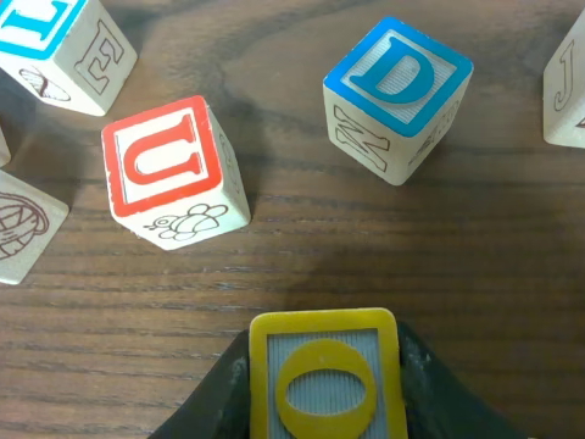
**Question:** For this photo, is the surface at <335, 210> or the surface at <159, 31> closer to the camera?
Options: the surface at <159, 31> | the surface at <335, 210>
**Answer:** the surface at <335, 210>

**Question:** Estimate how far the surface at <65, 74> lies from the surface at <335, 210> in the physical scene.
Options: 194 millimeters | 97 millimeters
**Answer:** 97 millimeters

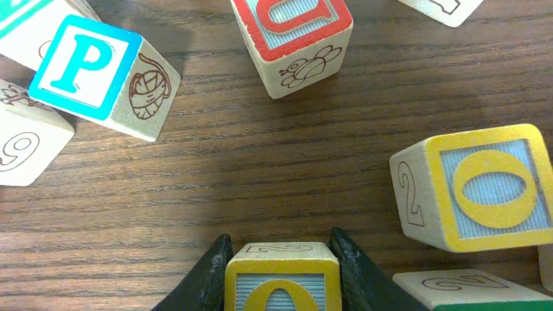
**Question:** Estimate how far the surface at <476, 270> lies from the surface at <428, 38> in the physical scene.
Options: 52 millimeters | 86 millimeters | 32 millimeters | 19 millimeters
**Answer:** 86 millimeters

